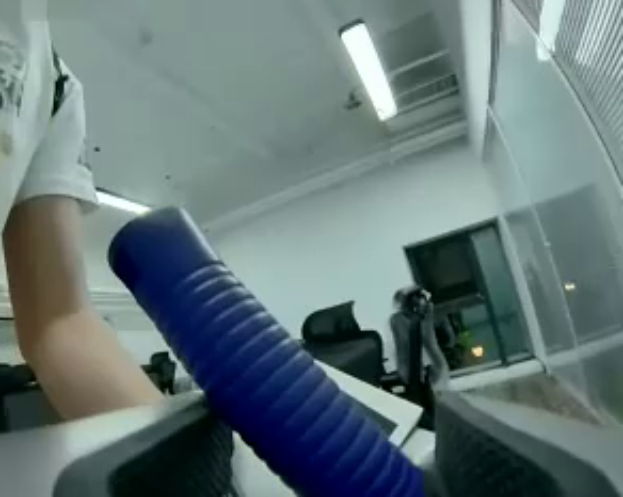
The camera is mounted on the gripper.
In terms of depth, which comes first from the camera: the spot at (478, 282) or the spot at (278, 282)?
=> the spot at (478, 282)
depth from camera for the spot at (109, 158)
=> 3.60 m
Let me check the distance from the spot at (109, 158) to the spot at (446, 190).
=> 4.23 m
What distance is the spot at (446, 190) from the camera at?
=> 3.70 m
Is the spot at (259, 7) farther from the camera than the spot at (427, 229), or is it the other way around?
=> the spot at (427, 229)
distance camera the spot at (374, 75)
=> 2.34 m
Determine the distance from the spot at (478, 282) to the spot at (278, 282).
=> 2.67 m
